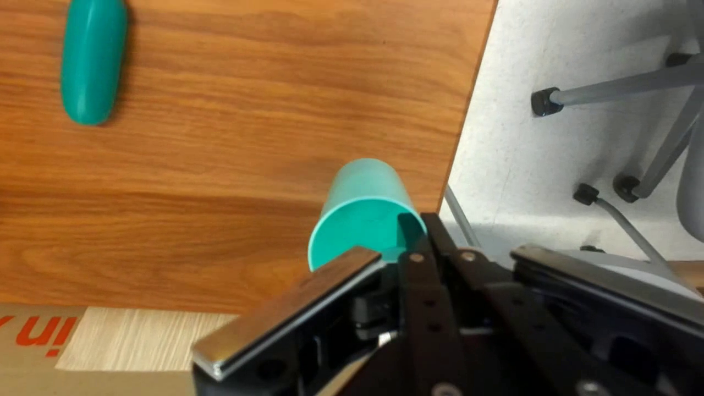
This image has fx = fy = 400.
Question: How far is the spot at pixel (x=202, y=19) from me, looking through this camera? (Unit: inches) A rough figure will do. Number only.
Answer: 9

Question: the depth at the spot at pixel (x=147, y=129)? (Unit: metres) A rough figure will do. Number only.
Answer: 0.24

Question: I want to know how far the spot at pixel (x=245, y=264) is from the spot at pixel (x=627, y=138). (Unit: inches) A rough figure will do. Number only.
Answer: 49

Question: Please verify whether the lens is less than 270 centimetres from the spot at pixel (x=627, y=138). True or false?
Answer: true

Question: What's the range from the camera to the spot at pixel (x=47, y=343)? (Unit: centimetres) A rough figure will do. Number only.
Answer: 26

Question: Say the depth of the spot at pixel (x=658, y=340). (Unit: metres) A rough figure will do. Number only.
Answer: 0.10

